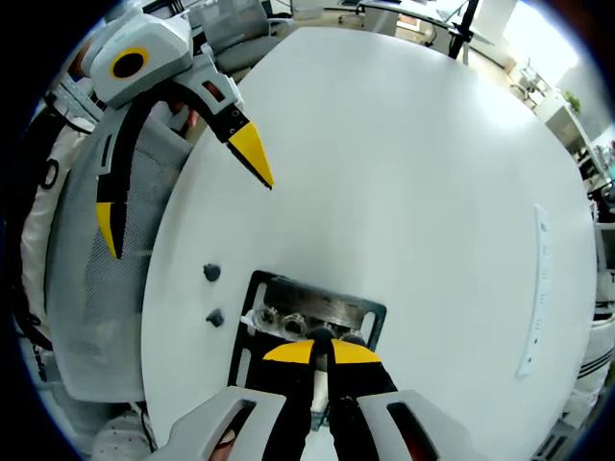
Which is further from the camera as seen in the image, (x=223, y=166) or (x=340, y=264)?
(x=223, y=166)

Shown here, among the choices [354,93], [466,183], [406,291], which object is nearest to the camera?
[406,291]

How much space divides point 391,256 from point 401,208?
2.18 inches

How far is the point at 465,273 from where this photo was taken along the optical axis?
0.193 meters

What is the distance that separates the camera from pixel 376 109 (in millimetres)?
241

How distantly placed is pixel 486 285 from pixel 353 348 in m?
0.216

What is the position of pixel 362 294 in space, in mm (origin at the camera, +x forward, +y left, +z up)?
(195, -45, -50)

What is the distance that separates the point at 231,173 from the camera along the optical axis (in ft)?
0.746

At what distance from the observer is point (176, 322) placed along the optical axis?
0.194 m

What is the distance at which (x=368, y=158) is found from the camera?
0.224 meters

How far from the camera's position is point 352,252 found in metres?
0.203

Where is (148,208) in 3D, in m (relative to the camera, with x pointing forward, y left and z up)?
(0.225, 0.254, 0.053)

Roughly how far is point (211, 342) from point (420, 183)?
1.004ft

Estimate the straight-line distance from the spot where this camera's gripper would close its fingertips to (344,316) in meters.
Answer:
0.030

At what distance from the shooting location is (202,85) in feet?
0.312

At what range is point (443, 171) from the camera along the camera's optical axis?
0.218 meters

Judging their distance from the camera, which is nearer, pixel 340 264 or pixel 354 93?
pixel 340 264

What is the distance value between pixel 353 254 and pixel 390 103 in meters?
0.242

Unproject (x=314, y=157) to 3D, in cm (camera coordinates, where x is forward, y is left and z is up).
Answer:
(22.6, 0.3, 10.3)

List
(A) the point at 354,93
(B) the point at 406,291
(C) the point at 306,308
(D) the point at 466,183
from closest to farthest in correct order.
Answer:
1. (C) the point at 306,308
2. (B) the point at 406,291
3. (D) the point at 466,183
4. (A) the point at 354,93

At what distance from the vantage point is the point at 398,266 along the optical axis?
19.9cm

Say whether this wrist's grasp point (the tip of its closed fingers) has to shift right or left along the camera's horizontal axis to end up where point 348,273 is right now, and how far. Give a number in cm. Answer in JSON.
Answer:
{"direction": "right", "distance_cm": 2.7}

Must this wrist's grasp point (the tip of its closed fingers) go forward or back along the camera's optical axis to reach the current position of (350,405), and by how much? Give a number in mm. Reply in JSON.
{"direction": "back", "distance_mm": 72}

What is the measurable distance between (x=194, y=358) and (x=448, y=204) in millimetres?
362

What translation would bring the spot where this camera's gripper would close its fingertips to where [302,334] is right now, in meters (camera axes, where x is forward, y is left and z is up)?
(0.016, 0.015, -0.006)

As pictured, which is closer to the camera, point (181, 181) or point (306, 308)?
point (306, 308)

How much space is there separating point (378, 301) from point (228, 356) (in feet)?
0.571
